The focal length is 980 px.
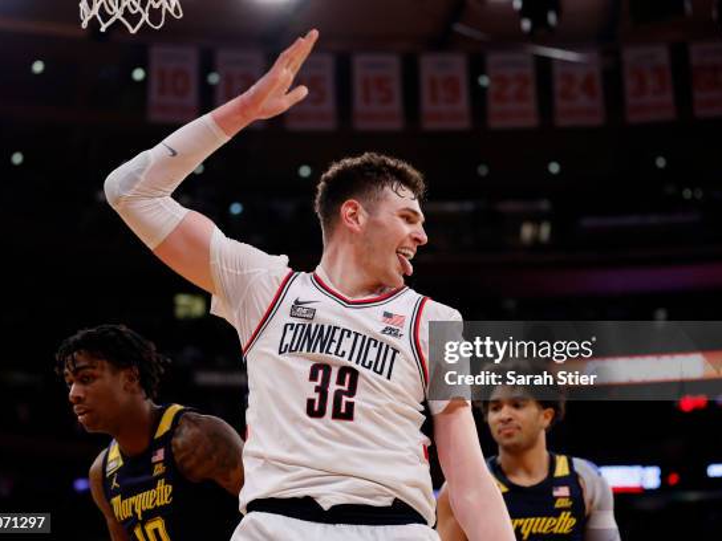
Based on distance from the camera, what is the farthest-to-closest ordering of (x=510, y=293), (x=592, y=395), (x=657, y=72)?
(x=510, y=293), (x=657, y=72), (x=592, y=395)

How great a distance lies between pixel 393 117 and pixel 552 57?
3.35 m

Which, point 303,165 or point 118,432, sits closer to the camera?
point 118,432

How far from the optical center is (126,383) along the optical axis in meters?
5.04

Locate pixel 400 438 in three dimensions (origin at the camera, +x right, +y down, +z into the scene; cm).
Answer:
(12, 53, 306)

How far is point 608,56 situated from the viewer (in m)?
19.5

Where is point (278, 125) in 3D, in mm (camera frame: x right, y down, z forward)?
(-1663, -2914, 19601)

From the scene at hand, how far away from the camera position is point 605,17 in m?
18.8

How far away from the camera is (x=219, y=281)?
3279 millimetres

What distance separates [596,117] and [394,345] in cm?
1628

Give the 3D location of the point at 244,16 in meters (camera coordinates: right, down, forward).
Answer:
(-2.25, -4.92, 18.94)

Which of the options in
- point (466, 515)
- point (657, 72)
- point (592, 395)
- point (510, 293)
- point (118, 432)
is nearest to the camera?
point (466, 515)

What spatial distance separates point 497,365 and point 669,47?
597 inches

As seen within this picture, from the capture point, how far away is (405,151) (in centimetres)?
2207

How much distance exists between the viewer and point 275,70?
336 cm

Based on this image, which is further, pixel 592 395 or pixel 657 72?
pixel 657 72

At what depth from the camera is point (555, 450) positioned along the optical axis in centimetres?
1722

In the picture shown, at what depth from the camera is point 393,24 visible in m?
19.6

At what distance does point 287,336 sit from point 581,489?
9.90 feet

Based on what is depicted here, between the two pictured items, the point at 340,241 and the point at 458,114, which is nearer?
the point at 340,241

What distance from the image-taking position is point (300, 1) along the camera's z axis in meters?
17.8

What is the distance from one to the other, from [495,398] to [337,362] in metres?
2.67

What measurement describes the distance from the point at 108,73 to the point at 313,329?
57.9 feet
